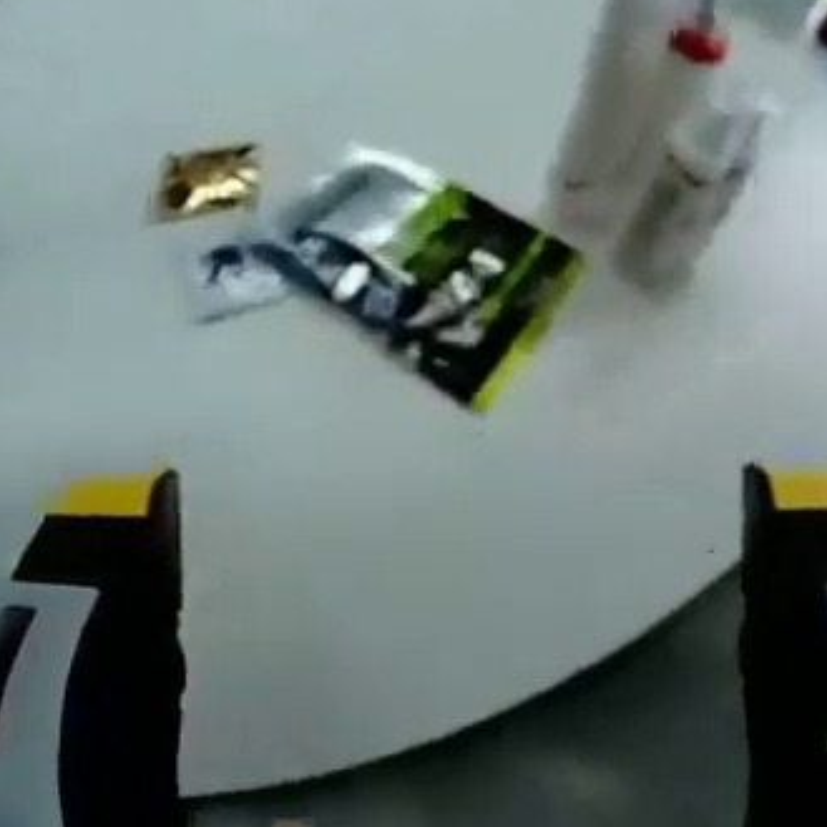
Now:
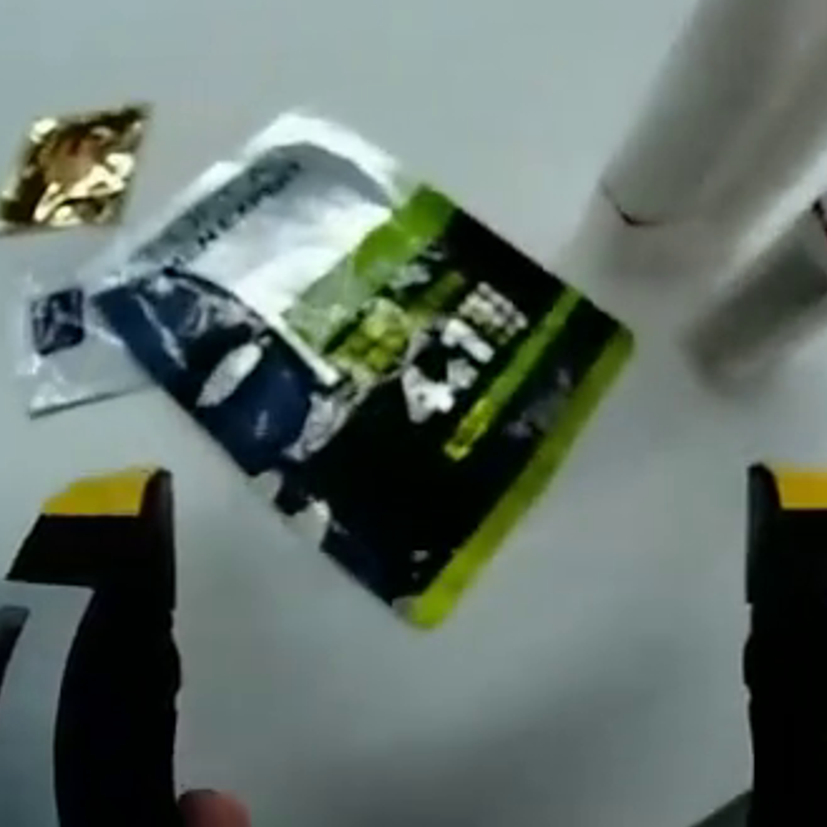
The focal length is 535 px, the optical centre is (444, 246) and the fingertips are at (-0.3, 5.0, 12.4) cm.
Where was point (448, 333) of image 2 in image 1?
[473, 256]
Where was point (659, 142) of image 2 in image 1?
[580, 132]
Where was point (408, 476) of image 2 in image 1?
[458, 333]
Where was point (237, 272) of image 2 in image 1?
[345, 230]
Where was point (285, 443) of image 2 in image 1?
[388, 315]
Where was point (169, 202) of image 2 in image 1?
[291, 197]
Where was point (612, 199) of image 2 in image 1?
[560, 172]
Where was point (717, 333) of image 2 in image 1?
[632, 241]
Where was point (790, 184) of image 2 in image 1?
[663, 156]
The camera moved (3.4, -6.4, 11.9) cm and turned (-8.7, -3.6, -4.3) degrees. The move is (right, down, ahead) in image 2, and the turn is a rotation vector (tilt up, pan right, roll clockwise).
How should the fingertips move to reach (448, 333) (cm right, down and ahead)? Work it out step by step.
In image 1: (473, 256)
Lens distortion: small
Corrected for the turn = (473, 256) rotated by (8.7, 3.6, 4.3) degrees = (510, 178)
Shift in y = 178 - 333 = -155 px
Pixels from centre = 178 - 246 = -68 px
Depth = (focal length * move down - pixels from centre * move ahead) / shift = (535 * (-6.4) - (-68) * 11.9) / (-155) = (-3424 - (-809.2)) / (-155) = -2614.8 / (-155) = 16.9 cm
Right of the camera = (x - centre x) * depth / focal length = (448 - 444) * 16.9 / 535 = 0.1 cm
Down from the camera = (y - centre y) * depth / focal length = (333 - 246) * 16.9 / 535 = 2.7 cm
From the fingertips = (right, down, depth) - fingertips = (0.1, 2.7, 16.9) - (-0.3, 5.0, 12.4) = (0.4, -2.3, 4.5) cm
Between the fingers? no
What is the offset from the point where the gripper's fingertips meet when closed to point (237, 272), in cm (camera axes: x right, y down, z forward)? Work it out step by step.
In image 1: (345, 230)
Lens distortion: small
Corrected for the turn = (345, 230) rotated by (8.7, 3.6, 4.3) degrees = (383, 142)
Shift in x = 383 - 237 = 146 px
Pixels from centre = 383 - 444 = -61 px
Depth = (focal length * move right - pixels from centre * move ahead) / shift = (535 * 3.4 - (-61) * 11.9) / 146 = (1819 - (-725.9)) / 146 = 2544.9 / 146 = 17.4 cm
Right of the camera ≈ -7.1 cm
Down from the camera ≈ 0.9 cm
From the fingertips = (right, down, depth) - fingertips = (-7.1, 0.9, 17.4) - (-0.3, 5.0, 12.4) = (-6.8, -4.1, 5.0) cm
Between the fingers? no
